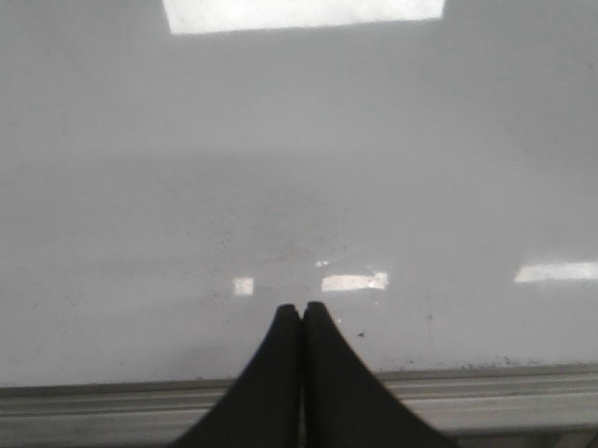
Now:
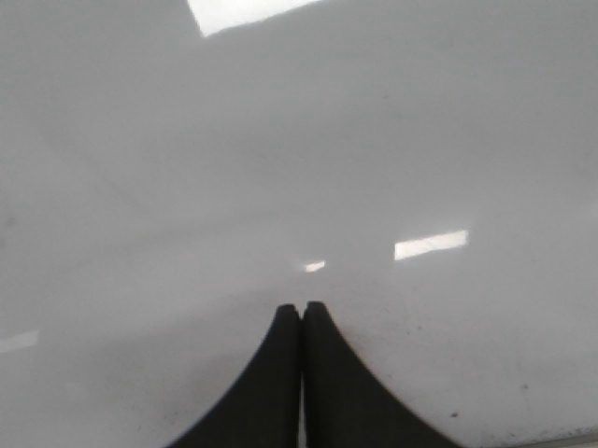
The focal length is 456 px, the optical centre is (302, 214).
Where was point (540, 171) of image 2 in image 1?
[479, 127]
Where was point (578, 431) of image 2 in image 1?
[472, 365]
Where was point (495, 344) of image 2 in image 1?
[410, 278]
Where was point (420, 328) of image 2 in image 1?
[344, 252]
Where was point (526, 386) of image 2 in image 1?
[431, 319]
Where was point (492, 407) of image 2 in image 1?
[397, 333]
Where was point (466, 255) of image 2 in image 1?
[400, 190]
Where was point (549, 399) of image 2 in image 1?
[450, 333]
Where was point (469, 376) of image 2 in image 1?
[381, 302]
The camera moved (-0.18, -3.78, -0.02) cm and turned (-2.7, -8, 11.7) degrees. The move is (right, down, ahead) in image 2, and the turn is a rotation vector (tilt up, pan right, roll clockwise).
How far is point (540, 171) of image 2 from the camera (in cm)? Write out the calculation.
In image 1: (479, 127)
Lens distortion: small
With the camera's turn undone = (479, 127) rotated by (2.7, 8, -11.7) degrees = (533, 54)
Parallax in y = 54 − 171 = -117 px
Pixels from centre = 54 − 214 = -160 px
Depth = (focal length × move down − pixels from centre × move ahead) / parallax = (456 × (-3.78) − (-160) × (-0.02)) / (-117) = (-1723.68 − 3.2) / (-117) = -1726.88 / (-117) = 14.8 cm
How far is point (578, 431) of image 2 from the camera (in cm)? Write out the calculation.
In image 1: (472, 365)
Lens distortion: small
With the camera's turn undone = (472, 365) rotated by (2.7, 8, -11.7) degrees = (573, 305)
Parallax in y = 305 − 431 = -126 px
Pixels from centre = 305 − 214 = 91 px
Depth = (focal length × move down − pixels from centre × move ahead) / parallax = (456 × (-3.78) − 91 × (-0.02)) / (-126) = (-1723.68 − (-1.82)) / (-126) = -1721.86 / (-126) = 13.7 cm
